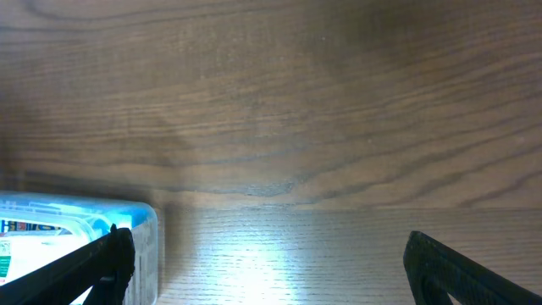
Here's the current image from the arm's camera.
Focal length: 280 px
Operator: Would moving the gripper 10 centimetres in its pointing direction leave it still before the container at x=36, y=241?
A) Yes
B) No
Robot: A) Yes
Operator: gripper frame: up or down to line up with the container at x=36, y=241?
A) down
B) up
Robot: A) down
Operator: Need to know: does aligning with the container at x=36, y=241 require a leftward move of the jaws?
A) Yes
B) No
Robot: A) Yes
